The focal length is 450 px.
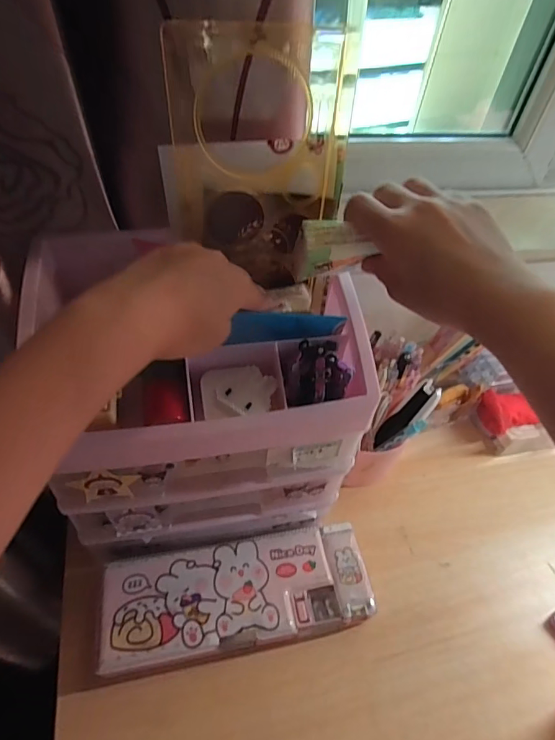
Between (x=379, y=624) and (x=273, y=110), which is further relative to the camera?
(x=379, y=624)

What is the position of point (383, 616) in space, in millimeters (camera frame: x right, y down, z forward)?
(102, 237, 429)

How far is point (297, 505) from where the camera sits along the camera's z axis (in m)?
0.41

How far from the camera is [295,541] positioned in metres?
0.43

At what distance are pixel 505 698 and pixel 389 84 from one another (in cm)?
235.8

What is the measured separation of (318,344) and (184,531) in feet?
0.73

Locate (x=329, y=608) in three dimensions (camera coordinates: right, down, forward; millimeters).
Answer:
(48, 220, 412)

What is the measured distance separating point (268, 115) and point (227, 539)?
0.36m

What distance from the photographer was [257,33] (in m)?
0.25

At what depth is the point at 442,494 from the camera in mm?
519

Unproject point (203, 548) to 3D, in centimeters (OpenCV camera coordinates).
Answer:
(-6.9, 16.8, 42.0)

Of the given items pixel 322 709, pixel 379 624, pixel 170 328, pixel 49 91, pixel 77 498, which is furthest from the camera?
pixel 379 624

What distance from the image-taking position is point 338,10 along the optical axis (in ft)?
5.18

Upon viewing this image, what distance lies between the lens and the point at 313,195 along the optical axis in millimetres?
280

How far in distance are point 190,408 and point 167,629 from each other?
0.22 metres

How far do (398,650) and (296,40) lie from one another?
1.592ft

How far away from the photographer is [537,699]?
1.303ft

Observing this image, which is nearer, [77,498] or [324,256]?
[324,256]

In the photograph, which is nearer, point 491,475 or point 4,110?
point 4,110

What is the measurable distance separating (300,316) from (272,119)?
131 mm

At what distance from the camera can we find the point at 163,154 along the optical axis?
0.25 meters

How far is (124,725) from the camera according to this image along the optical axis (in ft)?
1.19

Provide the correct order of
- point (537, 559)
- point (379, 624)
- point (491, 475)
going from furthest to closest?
point (491, 475)
point (537, 559)
point (379, 624)
